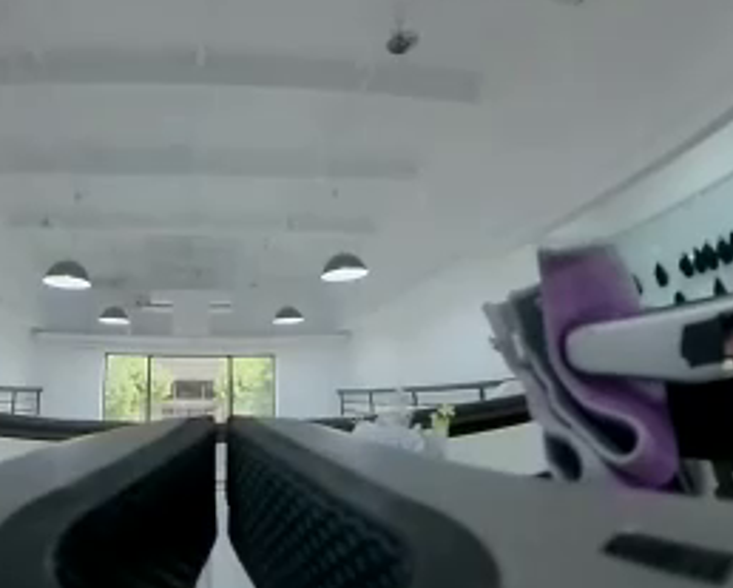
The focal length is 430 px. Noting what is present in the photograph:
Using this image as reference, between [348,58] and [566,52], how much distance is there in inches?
68.68

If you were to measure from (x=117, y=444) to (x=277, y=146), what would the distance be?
3.81m

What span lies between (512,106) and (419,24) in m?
1.35

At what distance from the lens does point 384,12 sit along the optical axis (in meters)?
2.51

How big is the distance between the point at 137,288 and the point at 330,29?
4.12 meters

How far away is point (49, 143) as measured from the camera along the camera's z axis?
2.84 m

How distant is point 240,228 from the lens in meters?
4.42

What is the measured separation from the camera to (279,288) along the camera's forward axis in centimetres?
569.9

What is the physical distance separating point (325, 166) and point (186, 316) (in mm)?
2777

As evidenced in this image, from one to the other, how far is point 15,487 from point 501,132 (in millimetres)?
4355

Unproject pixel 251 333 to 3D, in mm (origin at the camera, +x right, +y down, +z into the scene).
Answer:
(-1451, 550, 5518)

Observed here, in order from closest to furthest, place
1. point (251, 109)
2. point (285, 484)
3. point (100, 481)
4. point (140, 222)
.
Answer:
point (100, 481), point (285, 484), point (251, 109), point (140, 222)

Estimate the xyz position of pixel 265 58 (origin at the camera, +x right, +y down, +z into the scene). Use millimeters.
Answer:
(-628, -1659, 2678)

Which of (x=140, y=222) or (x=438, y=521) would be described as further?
(x=140, y=222)

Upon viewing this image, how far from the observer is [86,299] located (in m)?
4.84

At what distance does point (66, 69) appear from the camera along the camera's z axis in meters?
2.23

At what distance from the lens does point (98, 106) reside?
2626mm

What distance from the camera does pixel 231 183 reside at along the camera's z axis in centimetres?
385.5

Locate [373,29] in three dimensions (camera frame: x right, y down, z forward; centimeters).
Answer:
(15.1, -175.0, 262.4)

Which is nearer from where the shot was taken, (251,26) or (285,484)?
(285,484)

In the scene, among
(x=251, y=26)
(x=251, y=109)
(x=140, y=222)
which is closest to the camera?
(x=251, y=26)

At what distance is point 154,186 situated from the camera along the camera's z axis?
3635mm

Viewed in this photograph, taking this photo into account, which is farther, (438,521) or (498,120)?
(498,120)
